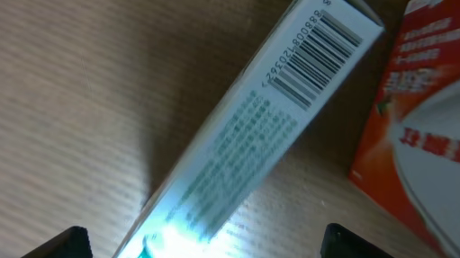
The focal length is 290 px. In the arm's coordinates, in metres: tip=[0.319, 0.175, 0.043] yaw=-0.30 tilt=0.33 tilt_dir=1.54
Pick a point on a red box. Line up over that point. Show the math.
Red box: pixel (417, 171)
Spot straight below the gripper: (196, 238)
Error right in the image ~ 0.069 m
Error up in the image ~ 0.023 m
Image right, in the arm's axes = (cos(yaw), sin(yaw)) = (cos(-0.30), sin(-0.30)) = (0.955, -0.296)
Image up, in the arm's axes = (-sin(yaw), cos(yaw)) = (0.296, 0.955)
Move = error right * image right + error up * image up = 0.069 * (0.955, -0.296) + 0.023 * (0.296, 0.955) = (0.073, 0.002) m
Goal = tip + move = (0.319, 0.175) + (0.073, 0.002) = (0.392, 0.177) m
Length of the move = sqrt(0.073**2 + 0.002**2) = 0.073 m
Lined up already (within 0.02 m)? 0.073 >= 0.02, so no
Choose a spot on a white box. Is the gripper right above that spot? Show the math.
White box: pixel (327, 30)
Spot straight below the gripper: (196, 238)
Error right in the image ~ 0.037 m
Error up in the image ~ 0.066 m
Image right, in the arm's axes = (cos(yaw), sin(yaw)) = (cos(-0.30), sin(-0.30)) = (0.955, -0.296)
Image up, in the arm's axes = (-sin(yaw), cos(yaw)) = (0.296, 0.955)
Move = error right * image right + error up * image up = 0.037 * (0.955, -0.296) + 0.066 * (0.296, 0.955) = (0.055, 0.052) m
Goal = tip + move = (0.319, 0.175) + (0.055, 0.052) = (0.374, 0.227) m
Length of the move = sqrt(0.055**2 + 0.052**2) = 0.076 m
Lined up (within 0.02 m)? 0.076 >= 0.02, so no
